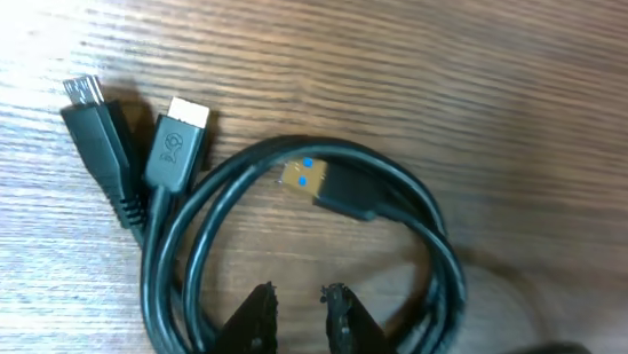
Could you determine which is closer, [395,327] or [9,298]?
[9,298]

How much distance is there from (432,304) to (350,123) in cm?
7.8

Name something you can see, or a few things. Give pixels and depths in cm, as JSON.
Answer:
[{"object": "blue-tipped plug", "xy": [314, 181], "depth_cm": 11.3}, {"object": "coil", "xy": [228, 190], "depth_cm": 11.1}, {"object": "flat plug", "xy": [176, 144], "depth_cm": 10.6}, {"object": "micro plug", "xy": [92, 103], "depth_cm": 9.5}]

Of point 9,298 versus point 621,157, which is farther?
point 621,157

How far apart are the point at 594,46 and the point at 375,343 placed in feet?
0.45

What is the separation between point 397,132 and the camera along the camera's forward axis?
128 mm

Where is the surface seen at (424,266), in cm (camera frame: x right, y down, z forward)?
(4.3, 3.5, 14.4)

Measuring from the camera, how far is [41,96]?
0.345 feet

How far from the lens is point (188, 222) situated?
11.1 cm

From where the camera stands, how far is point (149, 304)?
113 mm

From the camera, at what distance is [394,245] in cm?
13.9

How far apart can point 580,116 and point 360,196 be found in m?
0.09

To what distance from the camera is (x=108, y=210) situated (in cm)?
11.7

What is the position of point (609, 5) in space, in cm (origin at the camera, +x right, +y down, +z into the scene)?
(10.4, -6.0, 13.0)

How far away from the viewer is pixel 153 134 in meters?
0.11

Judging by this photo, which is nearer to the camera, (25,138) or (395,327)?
(25,138)

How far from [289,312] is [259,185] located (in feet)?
0.17

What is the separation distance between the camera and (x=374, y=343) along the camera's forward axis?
66 mm
